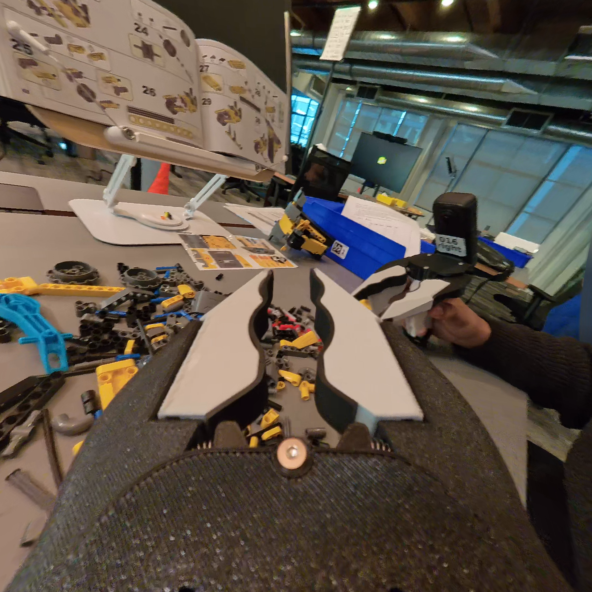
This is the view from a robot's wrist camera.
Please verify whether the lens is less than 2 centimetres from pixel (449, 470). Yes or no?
No.
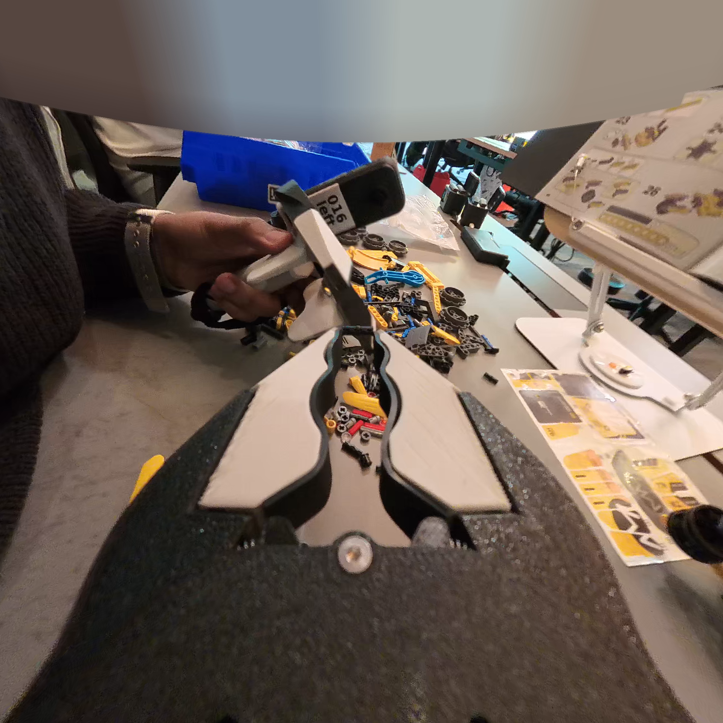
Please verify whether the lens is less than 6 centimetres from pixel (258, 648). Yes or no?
Yes.
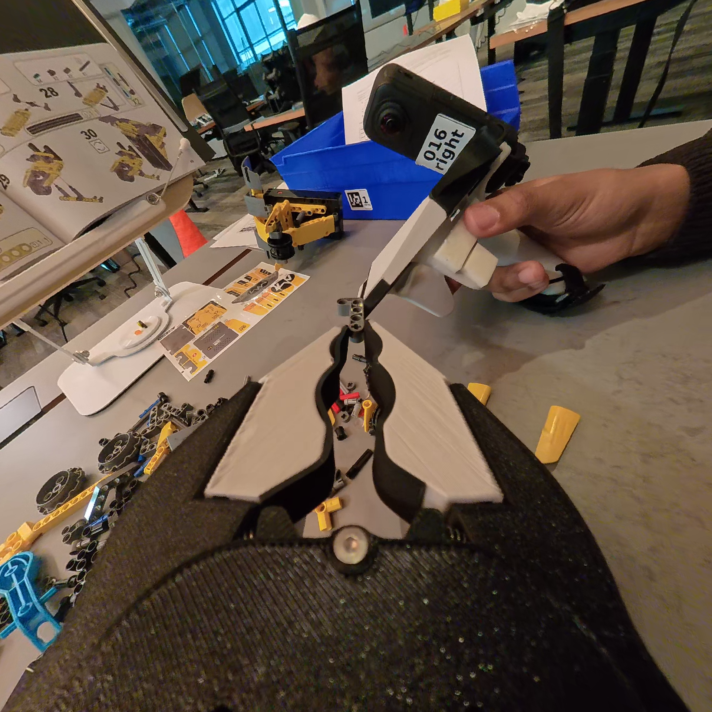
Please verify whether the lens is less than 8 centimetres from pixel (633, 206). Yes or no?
No.
